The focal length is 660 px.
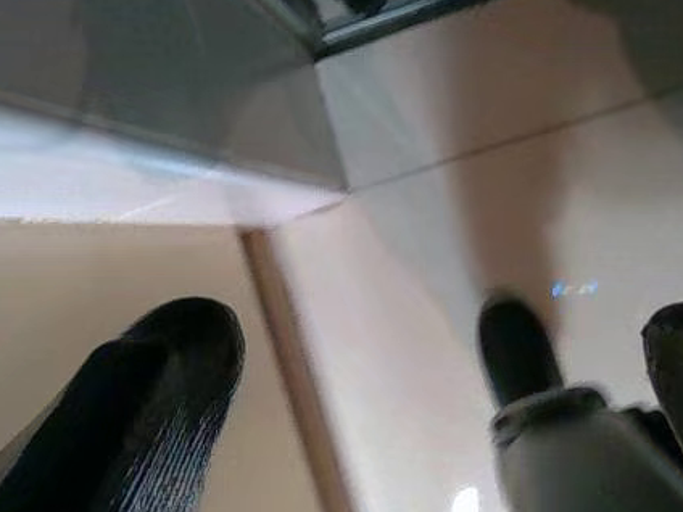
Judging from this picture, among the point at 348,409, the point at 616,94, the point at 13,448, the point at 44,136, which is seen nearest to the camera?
the point at 13,448

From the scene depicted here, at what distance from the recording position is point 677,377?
0.09 metres

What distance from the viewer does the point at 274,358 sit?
666 millimetres

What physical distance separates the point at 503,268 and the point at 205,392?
0.56 meters

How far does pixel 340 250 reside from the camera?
0.66 m

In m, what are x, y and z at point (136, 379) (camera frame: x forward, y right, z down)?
(0.074, -0.023, 0.014)

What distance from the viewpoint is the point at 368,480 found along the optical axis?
26.72 inches

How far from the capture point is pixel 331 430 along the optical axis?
2.235 feet

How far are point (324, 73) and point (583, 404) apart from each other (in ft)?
1.51

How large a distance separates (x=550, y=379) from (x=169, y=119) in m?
0.44

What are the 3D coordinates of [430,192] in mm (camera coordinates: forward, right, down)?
(632, 87, -61)

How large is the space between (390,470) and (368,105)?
0.37 m

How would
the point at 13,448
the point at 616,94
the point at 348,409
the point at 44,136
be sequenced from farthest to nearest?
the point at 348,409 → the point at 616,94 → the point at 44,136 → the point at 13,448

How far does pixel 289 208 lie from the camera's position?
582mm

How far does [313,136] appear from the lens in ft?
1.85

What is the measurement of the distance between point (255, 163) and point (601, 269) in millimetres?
358

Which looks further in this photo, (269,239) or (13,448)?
(269,239)

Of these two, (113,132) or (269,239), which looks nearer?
(113,132)

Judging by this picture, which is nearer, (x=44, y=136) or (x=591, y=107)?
(x=44, y=136)

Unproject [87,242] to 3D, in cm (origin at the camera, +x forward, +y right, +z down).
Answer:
(38.7, -14.4, -0.8)

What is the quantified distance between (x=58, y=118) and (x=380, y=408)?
1.671 ft

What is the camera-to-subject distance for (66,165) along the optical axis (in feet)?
0.83

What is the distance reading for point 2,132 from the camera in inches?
7.88
